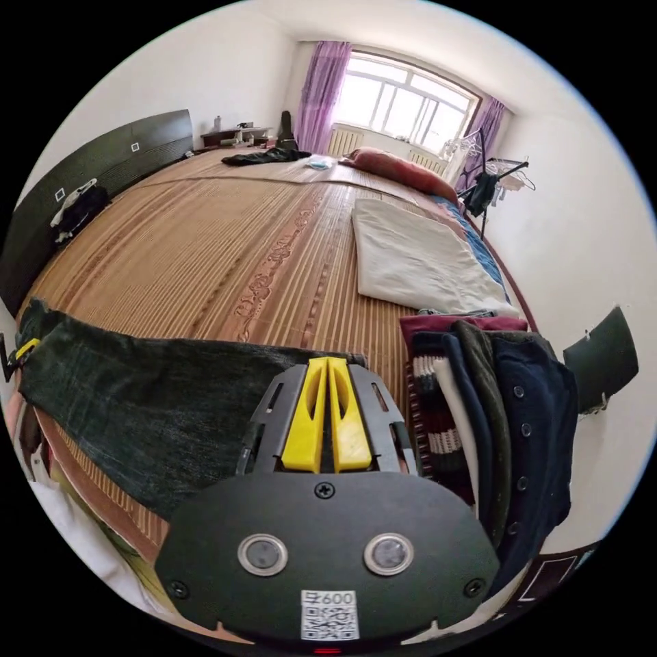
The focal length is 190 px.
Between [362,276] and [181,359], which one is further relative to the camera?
[362,276]

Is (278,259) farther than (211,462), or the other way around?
(278,259)

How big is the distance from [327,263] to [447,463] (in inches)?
13.61

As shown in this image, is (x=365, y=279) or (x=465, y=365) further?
(x=365, y=279)

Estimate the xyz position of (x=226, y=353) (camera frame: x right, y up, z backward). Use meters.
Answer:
(-0.125, -0.020, -0.217)

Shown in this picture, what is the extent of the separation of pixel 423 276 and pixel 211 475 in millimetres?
456

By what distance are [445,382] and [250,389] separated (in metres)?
0.203

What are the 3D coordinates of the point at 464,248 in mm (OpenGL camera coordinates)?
(391, 253, -441)

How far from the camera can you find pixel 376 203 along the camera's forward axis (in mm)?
419

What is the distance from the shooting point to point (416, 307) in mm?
325

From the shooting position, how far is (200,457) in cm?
15.0

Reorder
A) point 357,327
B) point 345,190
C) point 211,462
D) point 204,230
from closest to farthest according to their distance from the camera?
point 211,462
point 357,327
point 204,230
point 345,190

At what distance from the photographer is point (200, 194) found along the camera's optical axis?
1.633ft

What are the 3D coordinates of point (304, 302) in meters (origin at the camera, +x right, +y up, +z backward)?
(-0.037, 0.051, -0.286)

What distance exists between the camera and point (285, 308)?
27.5 centimetres

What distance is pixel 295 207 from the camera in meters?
0.459

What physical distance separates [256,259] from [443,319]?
33.1 cm

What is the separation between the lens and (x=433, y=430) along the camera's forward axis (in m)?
0.161

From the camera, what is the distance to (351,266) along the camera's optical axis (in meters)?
0.349

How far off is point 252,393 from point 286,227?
1.220 ft

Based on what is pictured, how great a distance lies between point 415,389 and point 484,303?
1.066 feet

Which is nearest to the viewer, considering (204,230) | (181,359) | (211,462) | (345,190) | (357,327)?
(211,462)

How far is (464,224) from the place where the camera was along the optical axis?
0.633 m
